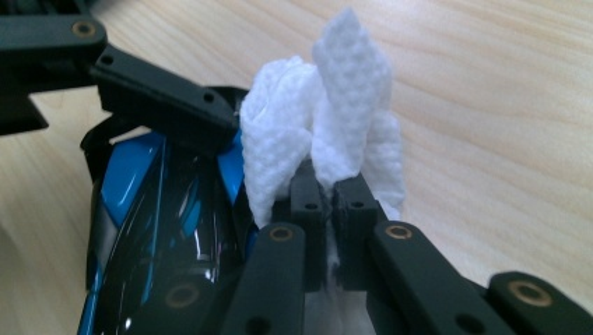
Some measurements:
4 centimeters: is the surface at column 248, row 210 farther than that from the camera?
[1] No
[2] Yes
[2]

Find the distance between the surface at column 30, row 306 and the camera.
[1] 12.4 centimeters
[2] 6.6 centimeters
[1]

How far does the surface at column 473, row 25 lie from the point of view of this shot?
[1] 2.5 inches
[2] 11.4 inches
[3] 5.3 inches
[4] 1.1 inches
[3]

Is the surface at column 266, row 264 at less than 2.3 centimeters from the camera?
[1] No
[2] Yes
[1]

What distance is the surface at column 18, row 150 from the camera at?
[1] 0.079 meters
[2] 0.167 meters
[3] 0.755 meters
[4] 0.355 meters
[2]

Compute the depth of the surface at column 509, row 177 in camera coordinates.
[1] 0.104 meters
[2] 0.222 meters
[1]

